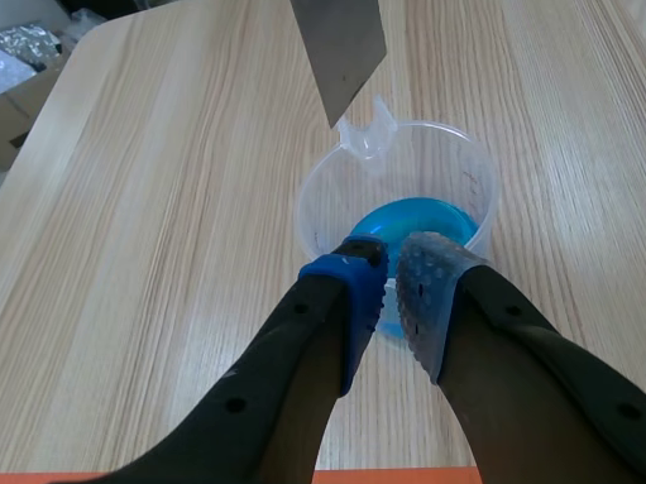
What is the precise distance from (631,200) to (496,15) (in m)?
0.216

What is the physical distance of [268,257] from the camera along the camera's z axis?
1.119ft

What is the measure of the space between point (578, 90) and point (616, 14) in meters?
0.087

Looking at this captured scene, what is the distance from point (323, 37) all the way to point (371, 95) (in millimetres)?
250

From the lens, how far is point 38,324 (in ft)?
1.217

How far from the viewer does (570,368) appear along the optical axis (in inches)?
2.74

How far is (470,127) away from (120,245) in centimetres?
27.9

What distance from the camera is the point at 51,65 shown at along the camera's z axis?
195.6 cm

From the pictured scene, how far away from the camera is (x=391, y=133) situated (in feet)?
0.836

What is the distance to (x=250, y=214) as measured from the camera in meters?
0.370

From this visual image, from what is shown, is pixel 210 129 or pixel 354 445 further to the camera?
pixel 210 129

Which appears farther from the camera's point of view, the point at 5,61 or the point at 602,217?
the point at 5,61

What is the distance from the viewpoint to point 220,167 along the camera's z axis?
1.347 ft

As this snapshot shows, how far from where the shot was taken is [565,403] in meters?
0.066

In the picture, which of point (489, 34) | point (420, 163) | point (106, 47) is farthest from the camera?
point (106, 47)

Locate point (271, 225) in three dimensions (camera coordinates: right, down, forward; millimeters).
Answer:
(-37, -11, 357)

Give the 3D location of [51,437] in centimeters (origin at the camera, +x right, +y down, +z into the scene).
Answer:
(-16.9, 12.3, 31.0)

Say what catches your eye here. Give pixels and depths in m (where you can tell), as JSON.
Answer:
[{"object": "beaker", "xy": [397, 191]}, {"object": "plate", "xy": [334, 25], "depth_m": 0.168}]
